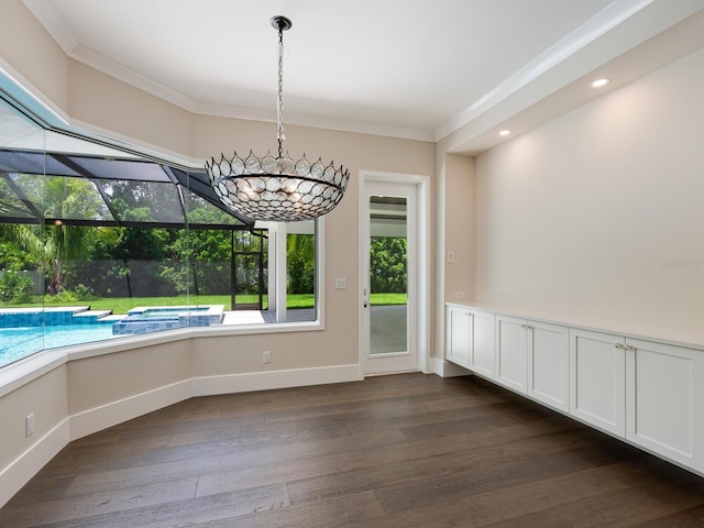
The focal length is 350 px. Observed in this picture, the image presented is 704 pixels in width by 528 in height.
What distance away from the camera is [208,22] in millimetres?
2354

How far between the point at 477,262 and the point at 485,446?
222 cm

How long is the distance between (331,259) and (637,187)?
2751 millimetres

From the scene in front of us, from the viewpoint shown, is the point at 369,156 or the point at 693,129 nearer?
the point at 693,129

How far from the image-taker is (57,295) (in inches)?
108

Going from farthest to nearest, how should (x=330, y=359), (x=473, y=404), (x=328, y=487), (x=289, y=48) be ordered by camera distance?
(x=330, y=359) > (x=473, y=404) > (x=289, y=48) > (x=328, y=487)

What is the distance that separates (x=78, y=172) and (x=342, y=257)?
2523 mm

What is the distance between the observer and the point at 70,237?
290 centimetres

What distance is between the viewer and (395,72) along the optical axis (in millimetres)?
2953

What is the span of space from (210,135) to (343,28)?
1855 mm

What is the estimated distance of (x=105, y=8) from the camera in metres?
2.22

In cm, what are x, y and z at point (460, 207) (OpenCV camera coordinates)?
(132, -69, 424)

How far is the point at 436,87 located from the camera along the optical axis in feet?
10.5

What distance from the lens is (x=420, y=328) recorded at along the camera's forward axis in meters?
4.38

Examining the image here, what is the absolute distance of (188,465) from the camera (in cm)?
233

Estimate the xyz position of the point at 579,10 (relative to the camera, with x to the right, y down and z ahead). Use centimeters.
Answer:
(145, -162, 223)

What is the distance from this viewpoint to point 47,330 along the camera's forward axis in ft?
8.64

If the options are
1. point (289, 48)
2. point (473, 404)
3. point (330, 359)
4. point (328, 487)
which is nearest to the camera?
point (328, 487)

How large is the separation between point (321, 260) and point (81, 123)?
236cm

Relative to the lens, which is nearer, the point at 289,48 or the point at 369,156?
the point at 289,48

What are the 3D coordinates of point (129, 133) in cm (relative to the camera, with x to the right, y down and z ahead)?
(-190, -111, 297)

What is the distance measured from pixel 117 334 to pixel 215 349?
87 centimetres

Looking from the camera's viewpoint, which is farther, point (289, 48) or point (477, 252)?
point (477, 252)
